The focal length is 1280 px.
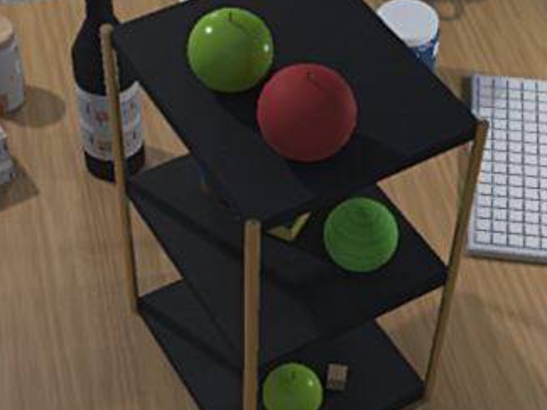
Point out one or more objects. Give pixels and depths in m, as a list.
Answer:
- bottle [95, 85]: 1.465 m
- keyboard [525, 172]: 1.592 m
- ball [360, 235]: 1.180 m

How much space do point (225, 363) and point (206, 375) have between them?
25mm

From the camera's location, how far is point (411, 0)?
1645mm

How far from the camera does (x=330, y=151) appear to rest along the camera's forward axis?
3.332 ft

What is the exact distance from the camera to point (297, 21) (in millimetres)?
1156

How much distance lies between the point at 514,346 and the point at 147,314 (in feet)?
1.35

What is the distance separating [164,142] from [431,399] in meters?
0.49

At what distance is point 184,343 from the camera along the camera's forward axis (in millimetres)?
1417

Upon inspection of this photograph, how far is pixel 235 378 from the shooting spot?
1389 mm

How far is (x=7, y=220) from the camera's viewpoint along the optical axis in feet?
5.08

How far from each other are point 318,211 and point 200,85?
235mm

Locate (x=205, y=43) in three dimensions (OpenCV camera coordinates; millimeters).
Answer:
(-56, -133, 1052)

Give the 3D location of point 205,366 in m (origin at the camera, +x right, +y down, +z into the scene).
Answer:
(-0.074, 0.176, 1.398)

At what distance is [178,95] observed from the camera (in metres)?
1.09

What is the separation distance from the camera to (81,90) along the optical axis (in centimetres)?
148.4
